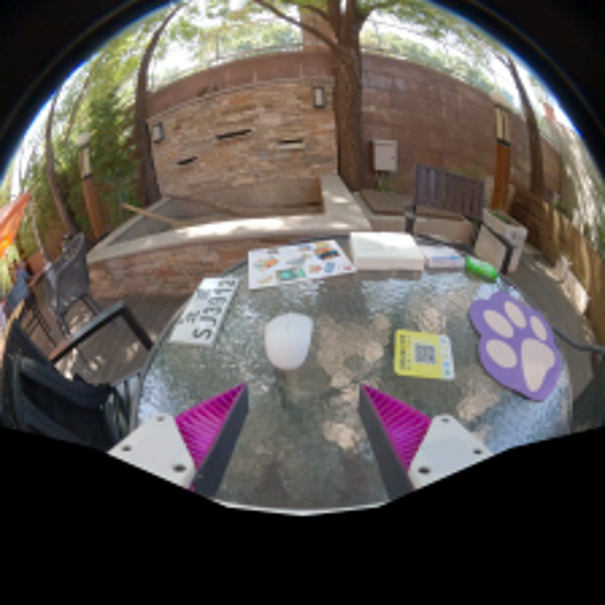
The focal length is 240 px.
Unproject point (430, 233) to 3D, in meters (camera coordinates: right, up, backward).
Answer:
(1.339, 0.714, -2.147)

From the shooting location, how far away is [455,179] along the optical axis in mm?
1044

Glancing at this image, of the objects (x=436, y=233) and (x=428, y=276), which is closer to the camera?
(x=428, y=276)

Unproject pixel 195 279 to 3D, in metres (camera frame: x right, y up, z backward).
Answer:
(-0.786, 0.163, -1.608)

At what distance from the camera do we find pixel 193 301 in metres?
0.41

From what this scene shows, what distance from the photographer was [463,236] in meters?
2.17

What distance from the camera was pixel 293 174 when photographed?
275.4 cm

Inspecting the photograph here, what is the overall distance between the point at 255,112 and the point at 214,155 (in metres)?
0.81

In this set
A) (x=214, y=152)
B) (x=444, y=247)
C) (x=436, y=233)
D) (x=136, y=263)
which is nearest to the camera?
(x=444, y=247)

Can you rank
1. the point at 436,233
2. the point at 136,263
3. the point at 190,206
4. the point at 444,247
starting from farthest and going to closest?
1. the point at 190,206
2. the point at 436,233
3. the point at 136,263
4. the point at 444,247

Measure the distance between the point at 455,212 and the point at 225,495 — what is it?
1593 mm

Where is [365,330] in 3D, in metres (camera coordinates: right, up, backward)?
(0.094, -0.043, -0.341)

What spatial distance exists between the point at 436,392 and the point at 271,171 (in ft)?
10.29

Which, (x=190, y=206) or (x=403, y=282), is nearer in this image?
(x=403, y=282)

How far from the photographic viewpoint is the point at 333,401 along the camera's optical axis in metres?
0.26

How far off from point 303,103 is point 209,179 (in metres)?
1.64

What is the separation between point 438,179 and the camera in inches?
42.79

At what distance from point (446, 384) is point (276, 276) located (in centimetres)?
35.4

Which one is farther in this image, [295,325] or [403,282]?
[403,282]

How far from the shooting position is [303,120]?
2266 mm

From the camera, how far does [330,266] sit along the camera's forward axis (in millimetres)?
477

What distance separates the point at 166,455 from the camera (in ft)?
0.25

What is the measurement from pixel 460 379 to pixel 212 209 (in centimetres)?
347.3
